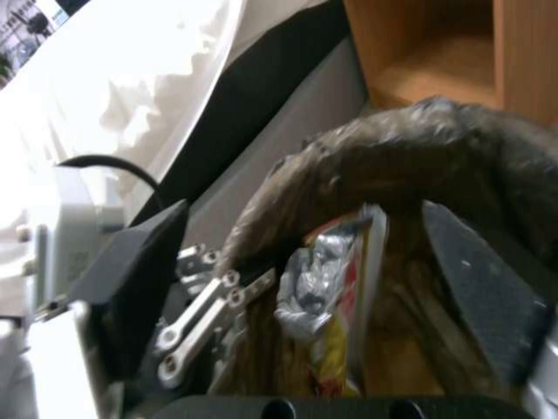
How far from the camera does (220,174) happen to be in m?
0.755

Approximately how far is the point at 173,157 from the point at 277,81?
1.002 feet

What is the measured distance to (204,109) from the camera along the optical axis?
2.182ft

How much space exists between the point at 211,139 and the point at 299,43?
30.3cm

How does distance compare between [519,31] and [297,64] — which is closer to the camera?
[519,31]

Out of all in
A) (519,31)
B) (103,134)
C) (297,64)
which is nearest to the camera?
(519,31)

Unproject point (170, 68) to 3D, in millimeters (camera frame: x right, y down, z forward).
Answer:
(-226, -217, 578)

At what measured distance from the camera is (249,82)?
71.4 centimetres

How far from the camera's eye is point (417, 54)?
2.689ft

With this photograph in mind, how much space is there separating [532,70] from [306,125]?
19.01 inches

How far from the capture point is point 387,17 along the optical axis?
0.820m

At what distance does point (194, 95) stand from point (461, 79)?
0.628m

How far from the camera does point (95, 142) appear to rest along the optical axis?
0.582m

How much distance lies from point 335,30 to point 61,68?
2.133 ft

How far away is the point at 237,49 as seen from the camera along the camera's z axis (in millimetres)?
659

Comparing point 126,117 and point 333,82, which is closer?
point 126,117

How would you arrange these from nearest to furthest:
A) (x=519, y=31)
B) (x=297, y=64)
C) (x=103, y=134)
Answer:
(x=519, y=31)
(x=103, y=134)
(x=297, y=64)

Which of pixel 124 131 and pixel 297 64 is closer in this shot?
pixel 124 131

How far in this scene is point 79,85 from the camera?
0.557 meters

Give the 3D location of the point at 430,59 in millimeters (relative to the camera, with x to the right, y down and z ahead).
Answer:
(416, -313, 782)

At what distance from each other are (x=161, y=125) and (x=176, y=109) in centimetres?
4.4

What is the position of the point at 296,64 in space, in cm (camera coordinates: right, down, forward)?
(4.4, -29.3, 76.3)

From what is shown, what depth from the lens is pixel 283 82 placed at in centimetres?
75.9
